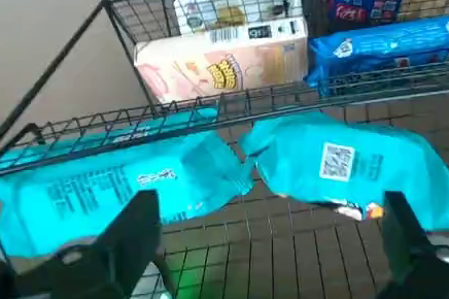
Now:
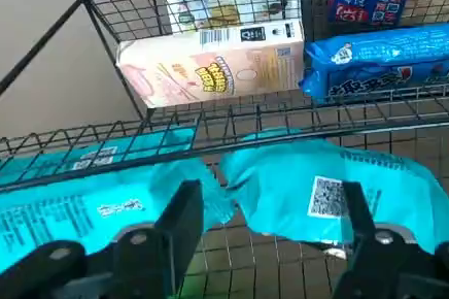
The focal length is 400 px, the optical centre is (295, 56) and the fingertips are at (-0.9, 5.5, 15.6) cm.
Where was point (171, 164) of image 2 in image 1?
[199, 137]
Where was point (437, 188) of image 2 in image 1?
[433, 154]
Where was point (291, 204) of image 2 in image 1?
[305, 168]
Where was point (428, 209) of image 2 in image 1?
[425, 172]
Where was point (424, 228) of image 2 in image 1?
[422, 189]
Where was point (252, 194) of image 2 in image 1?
[271, 160]
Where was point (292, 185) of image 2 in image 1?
[306, 151]
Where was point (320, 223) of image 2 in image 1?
[331, 184]
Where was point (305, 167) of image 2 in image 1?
[316, 136]
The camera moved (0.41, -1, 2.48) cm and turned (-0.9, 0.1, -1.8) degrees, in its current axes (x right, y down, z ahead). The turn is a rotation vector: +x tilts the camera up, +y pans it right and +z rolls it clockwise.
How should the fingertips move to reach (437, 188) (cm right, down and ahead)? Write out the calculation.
Same point in image 1: (433, 154)
Lens distortion: small
Corrected for the turn = (433, 154) rotated by (0.9, -0.1, 1.8) degrees = (429, 152)
Disparity in y = 152 - 188 = -36 px
Pixels from centre = 152 - 56 = 96 px
Depth = (focal length × move down - pixels from centre × move ahead) / disparity = (400 × (-1) - 96 × 2.48) / (-36) = (-400 - 238.08) / (-36) = -638.08 / (-36) = 17.7 cm
Right of the camera = (x - centre x) × depth / focal length = (437 - 295) × 17.7 / 400 = 6.3 cm
Down from the camera = (y - centre y) × depth / focal length = (188 - 56) × 17.7 / 400 = 5.8 cm
Offset = (right, down, depth) - fingertips = (6.3, 5.8, 17.7) - (-0.9, 5.5, 15.6) = (7.2, 0.3, 2.1) cm
Would the fingertips close on that exact spot? no
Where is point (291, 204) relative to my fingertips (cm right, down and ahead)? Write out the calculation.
Same point in image 1: (305, 168)
Lens distortion: small
Corrected for the turn = (305, 168) rotated by (0.9, -0.1, 1.8) degrees = (301, 161)
Disparity in y = 161 - 204 = -43 px
Pixels from centre = 161 - 56 = 105 px
Depth = (focal length × move down - pixels from centre × move ahead) / disparity = (400 × (-1) - 105 × 2.48) / (-43) = (-400 - 260.4) / (-43) = -660.4 / (-43) = 15.4 cm
Right of the camera = (x - centre x) × depth / focal length = (291 - 295) × 15.4 / 400 = -0.2 cm
Down from the camera = (y - centre y) × depth / focal length = (204 - 56) × 15.4 / 400 = 5.7 cm
Offset = (right, down, depth) - fingertips = (-0.2, 5.7, 15.4) - (-0.9, 5.5, 15.6) = (0.7, 0.2, -0.2) cm
Would the fingertips close on that exact spot? yes
